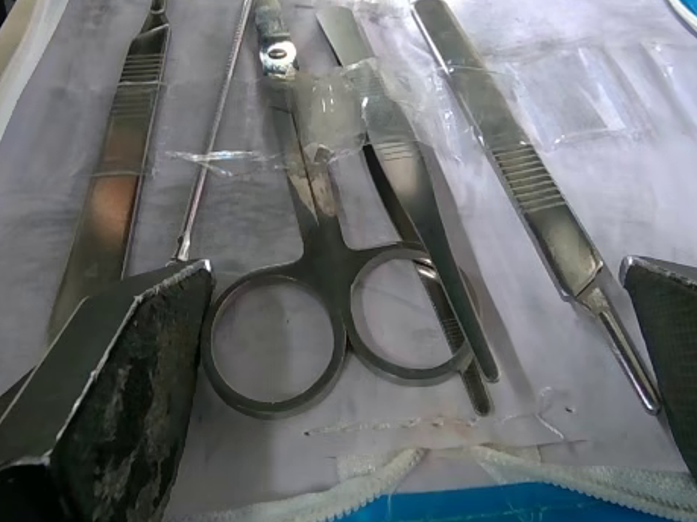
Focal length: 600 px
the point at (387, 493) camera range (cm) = 8.1
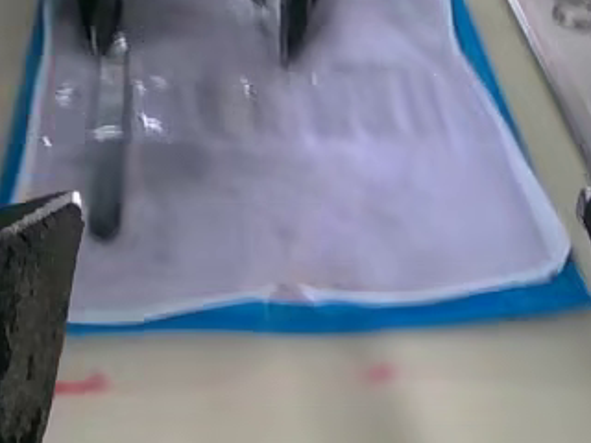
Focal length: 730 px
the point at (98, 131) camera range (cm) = 24.7
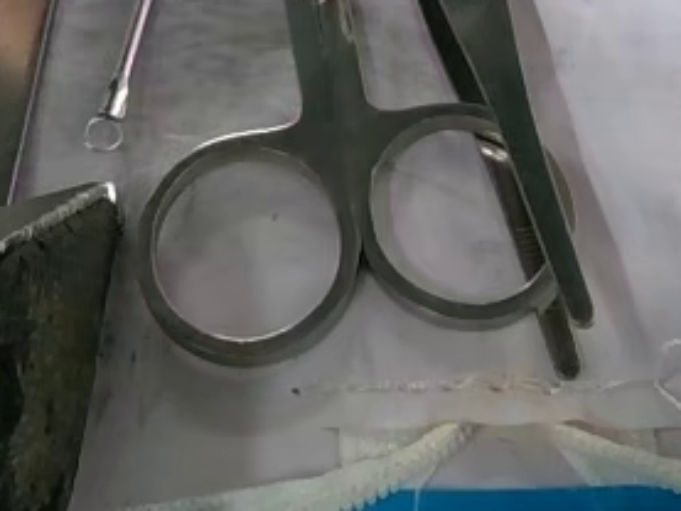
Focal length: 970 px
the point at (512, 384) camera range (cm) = 8.9
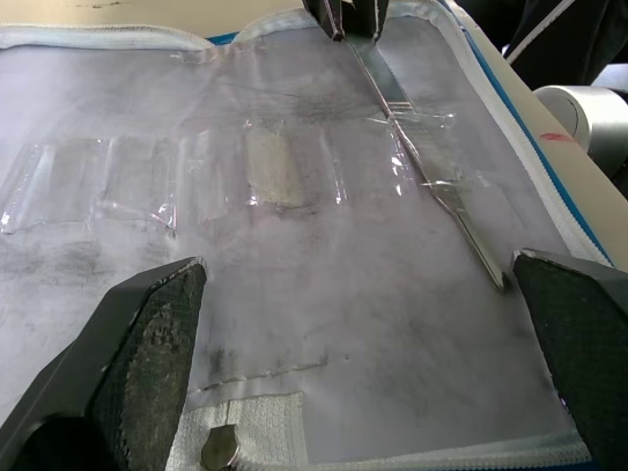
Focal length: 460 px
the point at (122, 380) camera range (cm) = 6.2
